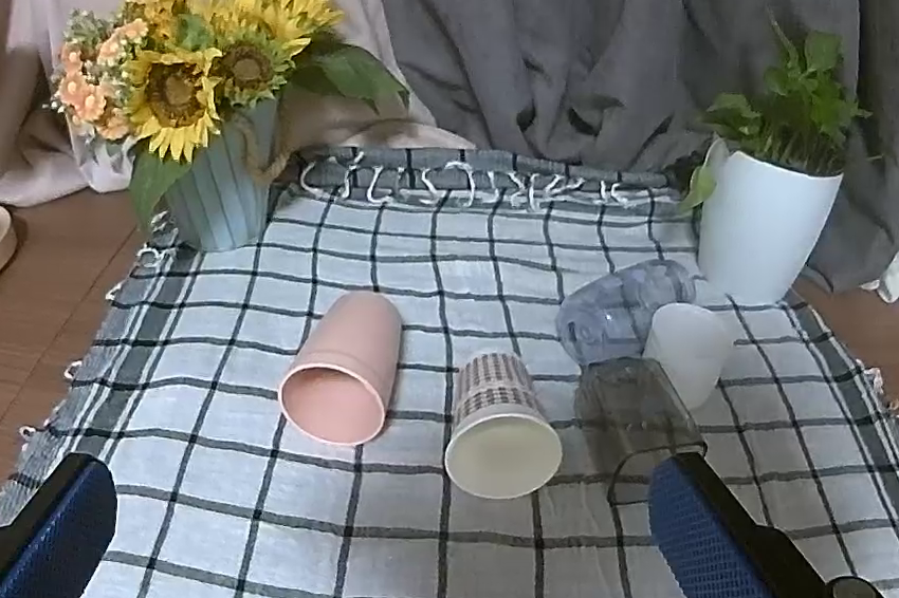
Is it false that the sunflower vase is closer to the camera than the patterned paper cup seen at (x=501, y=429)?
Yes

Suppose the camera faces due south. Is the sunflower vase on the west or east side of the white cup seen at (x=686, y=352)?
East

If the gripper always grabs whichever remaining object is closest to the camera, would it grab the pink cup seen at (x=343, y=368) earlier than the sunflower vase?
Yes

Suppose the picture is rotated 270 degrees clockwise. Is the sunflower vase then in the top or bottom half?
Bottom

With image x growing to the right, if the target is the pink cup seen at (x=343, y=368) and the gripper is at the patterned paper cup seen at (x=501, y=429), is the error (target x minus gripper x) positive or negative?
Negative

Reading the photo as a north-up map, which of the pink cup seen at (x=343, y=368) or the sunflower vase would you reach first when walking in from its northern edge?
The sunflower vase

